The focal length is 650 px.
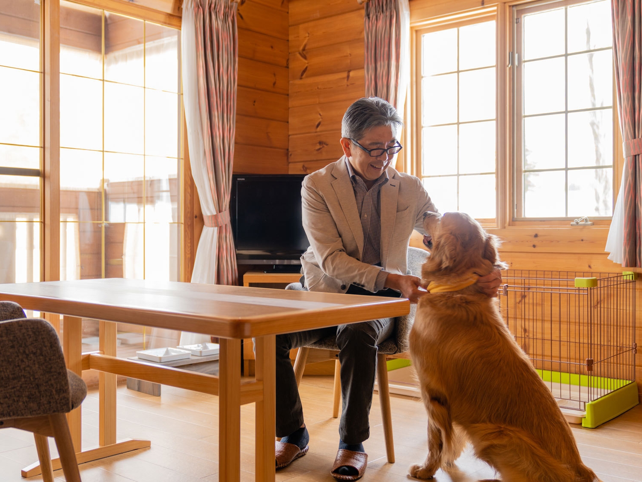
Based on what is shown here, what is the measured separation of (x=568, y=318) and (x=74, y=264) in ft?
8.94

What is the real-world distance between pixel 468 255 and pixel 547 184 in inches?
75.9

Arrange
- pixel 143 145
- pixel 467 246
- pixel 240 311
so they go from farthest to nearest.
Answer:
pixel 143 145 → pixel 467 246 → pixel 240 311

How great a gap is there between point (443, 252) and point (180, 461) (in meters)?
1.23

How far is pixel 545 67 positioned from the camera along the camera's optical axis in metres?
3.76

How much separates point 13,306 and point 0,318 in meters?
0.05

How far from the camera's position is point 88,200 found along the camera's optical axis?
3.64 metres

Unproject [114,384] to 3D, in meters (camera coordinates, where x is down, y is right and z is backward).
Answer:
(0.56, -0.81, -2.48)

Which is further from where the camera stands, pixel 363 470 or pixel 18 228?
pixel 18 228

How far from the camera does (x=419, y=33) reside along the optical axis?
4246mm

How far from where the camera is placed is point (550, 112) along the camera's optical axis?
3.76m

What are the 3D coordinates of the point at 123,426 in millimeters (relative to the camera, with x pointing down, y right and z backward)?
(819, -870, -2801)

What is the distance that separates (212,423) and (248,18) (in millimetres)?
2814

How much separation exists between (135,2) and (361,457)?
2.95 meters

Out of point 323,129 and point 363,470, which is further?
point 323,129

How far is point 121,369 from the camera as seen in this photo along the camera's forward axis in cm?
208

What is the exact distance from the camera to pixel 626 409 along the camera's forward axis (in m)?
3.22

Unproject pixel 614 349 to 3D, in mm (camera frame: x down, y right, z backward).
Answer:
(556, 1496, -3415)

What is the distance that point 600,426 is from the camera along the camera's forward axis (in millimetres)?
2932

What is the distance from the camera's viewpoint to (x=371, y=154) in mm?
2483

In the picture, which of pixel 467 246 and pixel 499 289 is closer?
pixel 467 246

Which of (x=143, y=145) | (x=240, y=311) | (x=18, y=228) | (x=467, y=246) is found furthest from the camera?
(x=143, y=145)

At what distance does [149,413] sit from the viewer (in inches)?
120
